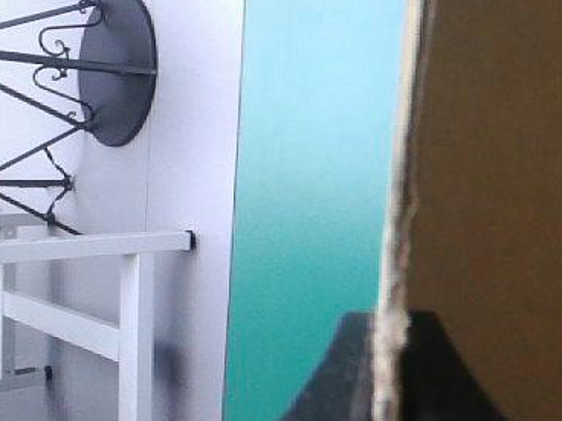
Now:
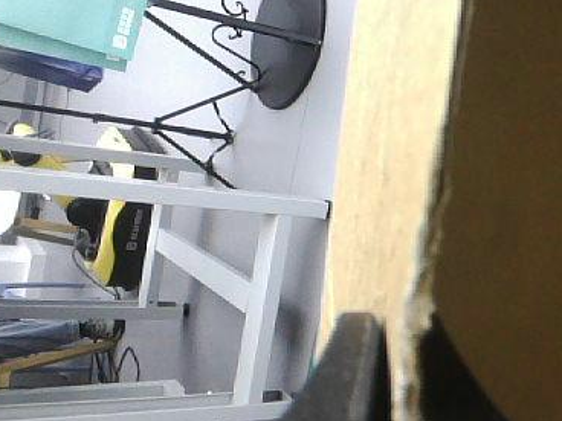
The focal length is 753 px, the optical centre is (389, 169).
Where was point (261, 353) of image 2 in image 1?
[141, 399]
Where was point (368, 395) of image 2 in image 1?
on the gripper
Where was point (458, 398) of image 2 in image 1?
on the gripper
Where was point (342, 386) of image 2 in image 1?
on the gripper
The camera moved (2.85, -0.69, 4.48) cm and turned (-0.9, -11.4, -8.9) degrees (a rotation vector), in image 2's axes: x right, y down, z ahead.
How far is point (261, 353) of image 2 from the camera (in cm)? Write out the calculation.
Match in image 1: (141, 399)
Lens distortion: small
Without the rotation = (141, 399) rotated by (0.9, 11.4, 8.9) degrees = (269, 348)
Shift in x = 269 - 261 = 8 px, too small to triangulate
Depth by eye ≈ 270.1 cm
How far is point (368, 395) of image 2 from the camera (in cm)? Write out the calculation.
Match in image 1: it moves with the camera, so can't triangulate
Depth by eye ≈ 9.1 cm
